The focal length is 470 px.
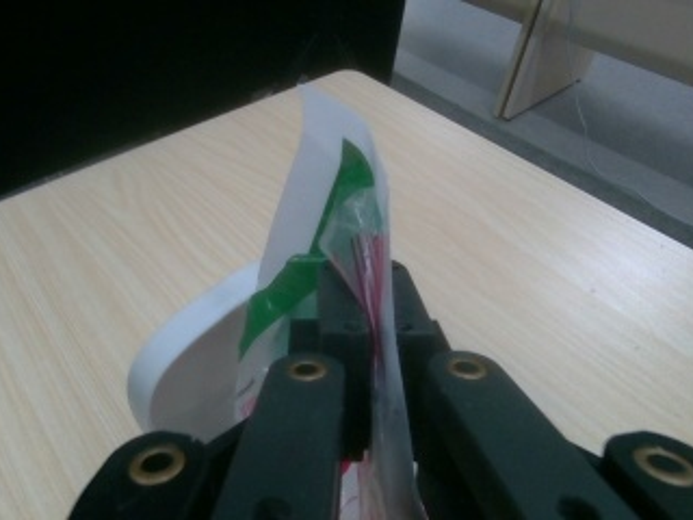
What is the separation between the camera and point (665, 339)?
0.363 m

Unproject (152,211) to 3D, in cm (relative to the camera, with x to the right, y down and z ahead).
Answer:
(-17.3, -4.3, 40.9)

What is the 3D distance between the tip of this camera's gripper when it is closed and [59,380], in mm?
275

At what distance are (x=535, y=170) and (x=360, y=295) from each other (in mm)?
454

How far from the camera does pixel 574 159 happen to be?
66.05 inches

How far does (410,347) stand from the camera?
0.081 metres

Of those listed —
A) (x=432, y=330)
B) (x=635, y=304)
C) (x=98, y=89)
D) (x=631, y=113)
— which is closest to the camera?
(x=432, y=330)

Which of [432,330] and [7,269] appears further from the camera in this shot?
[7,269]

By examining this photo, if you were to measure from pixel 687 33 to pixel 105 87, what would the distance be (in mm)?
1468

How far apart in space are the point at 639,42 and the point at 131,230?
1.555 meters

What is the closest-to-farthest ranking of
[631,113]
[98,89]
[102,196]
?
1. [102,196]
2. [98,89]
3. [631,113]

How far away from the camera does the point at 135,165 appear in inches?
17.72

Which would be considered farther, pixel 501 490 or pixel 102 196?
pixel 102 196

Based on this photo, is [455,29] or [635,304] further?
[455,29]

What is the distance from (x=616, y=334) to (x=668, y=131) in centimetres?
186.0

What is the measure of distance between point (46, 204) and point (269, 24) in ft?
1.721

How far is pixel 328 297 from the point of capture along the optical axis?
9.2cm

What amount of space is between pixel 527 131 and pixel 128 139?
4.943 feet

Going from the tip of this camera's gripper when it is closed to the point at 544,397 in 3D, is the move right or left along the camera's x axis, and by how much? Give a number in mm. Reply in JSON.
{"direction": "right", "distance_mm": 130}

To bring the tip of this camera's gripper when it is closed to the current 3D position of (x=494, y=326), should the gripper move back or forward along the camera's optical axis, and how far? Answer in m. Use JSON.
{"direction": "forward", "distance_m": 0.244}

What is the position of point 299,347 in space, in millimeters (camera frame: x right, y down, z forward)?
(-9, 16, 85)

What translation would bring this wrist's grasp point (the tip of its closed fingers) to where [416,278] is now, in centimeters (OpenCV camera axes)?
(5.5, 0.8, 26.9)

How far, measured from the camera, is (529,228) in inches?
17.07

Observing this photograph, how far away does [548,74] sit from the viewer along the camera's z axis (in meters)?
1.781

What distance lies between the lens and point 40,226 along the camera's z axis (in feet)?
1.267

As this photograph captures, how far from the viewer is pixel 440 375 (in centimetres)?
6.9

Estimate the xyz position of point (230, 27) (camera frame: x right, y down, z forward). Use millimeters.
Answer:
(-179, -359, 713)
